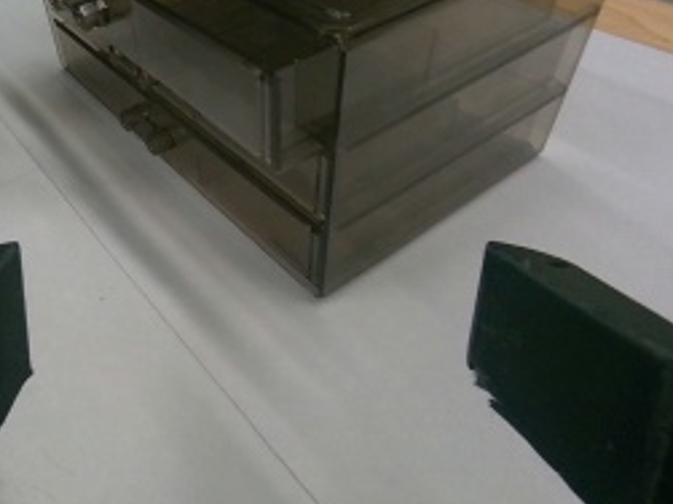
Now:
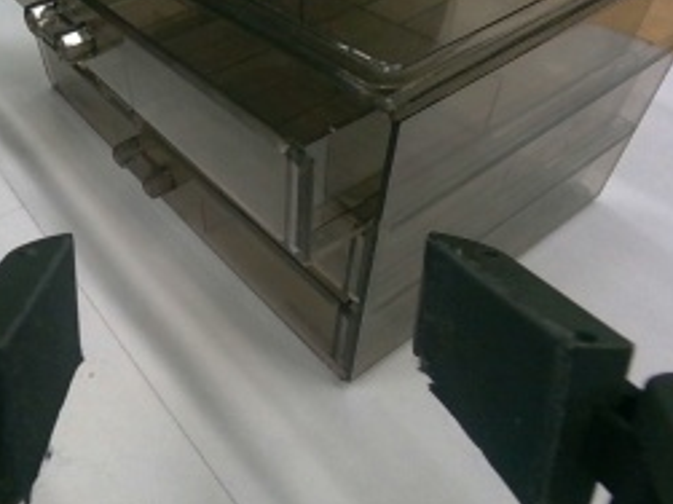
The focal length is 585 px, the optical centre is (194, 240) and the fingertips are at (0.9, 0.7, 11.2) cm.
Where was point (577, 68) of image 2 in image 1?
[500, 27]
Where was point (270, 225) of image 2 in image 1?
[250, 144]
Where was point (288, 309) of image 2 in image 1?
[271, 243]
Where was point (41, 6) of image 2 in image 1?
out of view
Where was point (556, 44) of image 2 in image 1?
[476, 3]
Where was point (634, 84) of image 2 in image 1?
[558, 48]
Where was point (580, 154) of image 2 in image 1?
[516, 108]
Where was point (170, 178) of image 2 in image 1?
[170, 137]
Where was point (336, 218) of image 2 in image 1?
[303, 141]
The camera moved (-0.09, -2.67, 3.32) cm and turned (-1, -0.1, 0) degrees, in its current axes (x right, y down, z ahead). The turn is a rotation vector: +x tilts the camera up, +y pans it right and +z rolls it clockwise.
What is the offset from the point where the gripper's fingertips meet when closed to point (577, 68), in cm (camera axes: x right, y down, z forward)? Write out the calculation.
In image 1: (500, 27)
Lens distortion: small
Without the rotation = (500, 27) rotated by (1, 0.1, 0) degrees = (503, 15)
Parallax in x = 503 − 577 = -74 px
Pixels from centre = 503 − 194 = 309 px
Depth = (focal length × move right − pixels from centre × move ahead) / parallax = (585 × (-0.09) − 309 × 3.32) / (-74) = (-52.65 − 1025.88) / (-74) = -1078.53 / (-74) = 14.6 cm
Right of the camera = (x − centre x) × depth / focal length = (577 − 194) × 14.6 / 585 = 9.6 cm
Down from the camera = (y − centre y) × depth / focal length = (68 − 240) × 14.6 / 585 = -4.3 cm
Offset = (right, down, depth) − fingertips = (9.6, -4.3, 14.6) − (0.9, 0.7, 11.2) = (8.7, -5.0, 3.4) cm
Between the fingers? no
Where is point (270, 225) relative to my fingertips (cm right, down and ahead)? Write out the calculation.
In image 1: (250, 144)
Lens distortion: small
Without the rotation = (250, 144) rotated by (1, 0.1, 0) degrees = (251, 133)
Parallax in y = 133 − 225 = -92 px
Pixels from centre = 133 − 240 = -107 px
Depth = (focal length × move down − pixels from centre × move ahead) / parallax = (585 × (-2.67) − (-107) × 3.32) / (-92) = (-1561.95 − (-355.24)) / (-92) = -1206.71 / (-92) = 13.1 cm
Right of the camera = (x − centre x) × depth / focal length = (270 − 194) × 13.1 / 585 = 1.7 cm
Down from the camera = (y − centre y) × depth / focal length = (225 − 240) × 13.1 / 585 = -0.3 cm
Offset = (right, down, depth) − fingertips = (1.7, -0.3, 13.1) − (0.9, 0.7, 11.2) = (0.8, -1.0, 1.9) cm
Between the fingers? no
